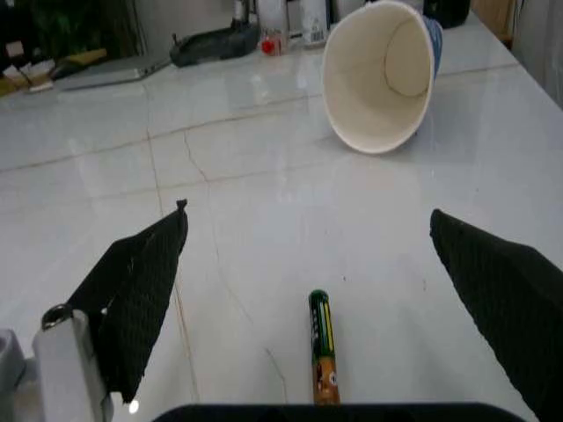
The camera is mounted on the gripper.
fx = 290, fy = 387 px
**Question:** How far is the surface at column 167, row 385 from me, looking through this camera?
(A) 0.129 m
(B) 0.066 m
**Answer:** (A)

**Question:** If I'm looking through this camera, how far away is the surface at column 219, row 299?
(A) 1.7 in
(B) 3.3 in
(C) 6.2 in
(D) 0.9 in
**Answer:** (C)

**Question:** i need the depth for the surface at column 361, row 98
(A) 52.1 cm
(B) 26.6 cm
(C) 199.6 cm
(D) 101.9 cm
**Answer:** (B)

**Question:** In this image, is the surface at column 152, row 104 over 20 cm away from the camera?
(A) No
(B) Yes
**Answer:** (B)

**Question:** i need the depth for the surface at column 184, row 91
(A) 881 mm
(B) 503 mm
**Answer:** (B)

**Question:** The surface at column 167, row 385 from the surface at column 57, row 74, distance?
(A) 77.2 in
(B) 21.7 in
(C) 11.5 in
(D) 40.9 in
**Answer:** (D)

